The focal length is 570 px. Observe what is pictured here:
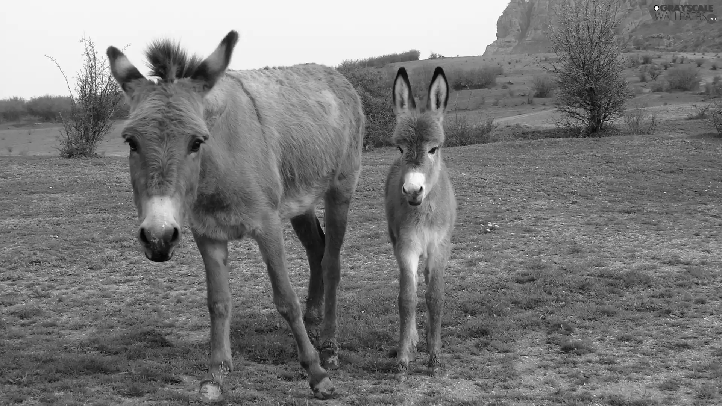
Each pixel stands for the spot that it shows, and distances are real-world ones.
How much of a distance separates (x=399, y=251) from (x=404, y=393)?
132 centimetres

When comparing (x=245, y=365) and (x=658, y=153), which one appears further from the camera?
(x=658, y=153)

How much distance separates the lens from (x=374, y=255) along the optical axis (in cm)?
923

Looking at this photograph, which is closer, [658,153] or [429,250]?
[429,250]

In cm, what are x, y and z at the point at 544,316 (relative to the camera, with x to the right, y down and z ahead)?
(200, 124, 625)

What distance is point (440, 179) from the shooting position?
593 centimetres

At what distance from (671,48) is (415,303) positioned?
67.5 m

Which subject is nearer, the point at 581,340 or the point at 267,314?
the point at 581,340

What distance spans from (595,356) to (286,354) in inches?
113

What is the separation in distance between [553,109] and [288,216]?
1087 inches

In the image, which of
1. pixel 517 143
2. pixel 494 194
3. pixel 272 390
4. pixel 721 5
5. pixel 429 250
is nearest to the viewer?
pixel 272 390

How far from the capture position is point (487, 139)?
22750mm

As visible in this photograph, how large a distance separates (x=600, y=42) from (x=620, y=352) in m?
19.0

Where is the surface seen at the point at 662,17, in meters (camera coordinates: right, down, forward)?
(39.11, -24.16, 74.44)

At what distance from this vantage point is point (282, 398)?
452 centimetres

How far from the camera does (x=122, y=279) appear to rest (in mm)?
8109

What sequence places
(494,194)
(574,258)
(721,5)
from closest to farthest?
(574,258) → (494,194) → (721,5)

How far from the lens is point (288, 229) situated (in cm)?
1133

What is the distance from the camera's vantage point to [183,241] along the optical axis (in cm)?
1000

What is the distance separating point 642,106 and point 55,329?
2807cm

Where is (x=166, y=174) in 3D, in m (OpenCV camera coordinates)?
(-1.14, -0.17, 3.35)

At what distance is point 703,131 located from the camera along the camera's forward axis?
788 inches

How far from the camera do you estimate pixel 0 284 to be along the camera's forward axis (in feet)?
25.4
